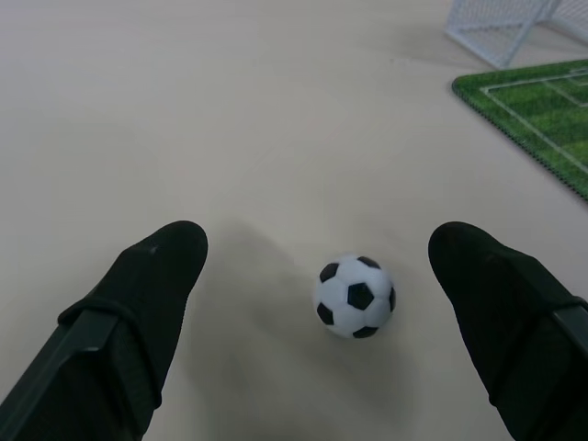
Query: I want to know how far the soccer ball near (355, 295) is from the camera.
[A] 10.0 centimeters [B] 17.4 centimeters
Result: [A]
Query: Not the length, the width: how wide is the soccer ball near (355, 295)?
[A] 2.2 centimeters [B] 4.5 centimeters
Result: [A]
